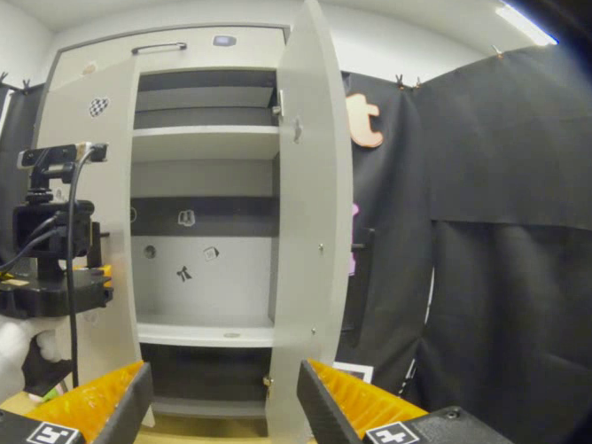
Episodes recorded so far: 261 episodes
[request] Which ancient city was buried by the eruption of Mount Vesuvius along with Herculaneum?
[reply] Pompeii
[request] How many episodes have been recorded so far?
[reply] So far, 261 episodes have been recorded.
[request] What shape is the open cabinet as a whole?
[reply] A tall rectangle
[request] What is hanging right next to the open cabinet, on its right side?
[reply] Black fabric is hanging next to the cabinet on its right side.
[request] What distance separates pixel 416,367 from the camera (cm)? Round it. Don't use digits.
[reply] one hundred twelve centimetres
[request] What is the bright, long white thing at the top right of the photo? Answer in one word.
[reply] Light
